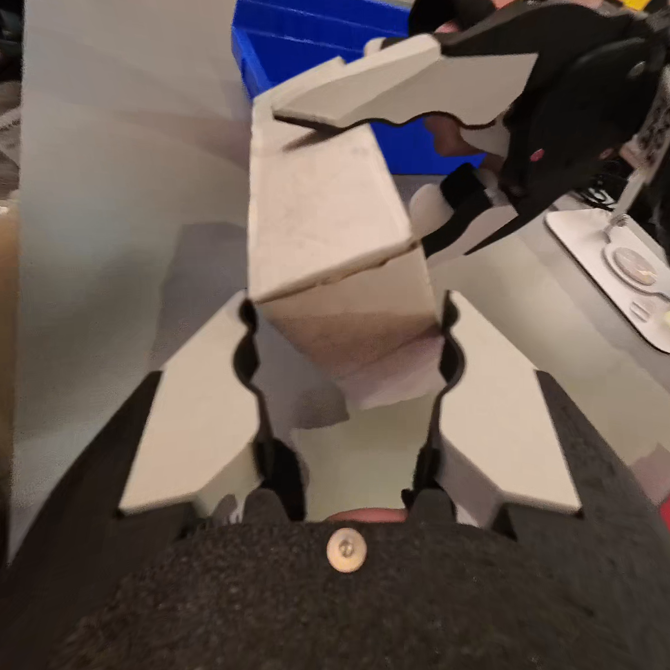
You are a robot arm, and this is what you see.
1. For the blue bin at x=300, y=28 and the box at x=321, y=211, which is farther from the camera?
the blue bin
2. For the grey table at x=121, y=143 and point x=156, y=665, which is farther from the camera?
the grey table at x=121, y=143
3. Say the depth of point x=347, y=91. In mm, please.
roughly 119mm
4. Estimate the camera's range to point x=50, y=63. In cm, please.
roughly 34.4cm
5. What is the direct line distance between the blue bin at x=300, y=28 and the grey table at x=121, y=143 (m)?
roughly 0.263m
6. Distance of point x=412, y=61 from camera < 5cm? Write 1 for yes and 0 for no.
0
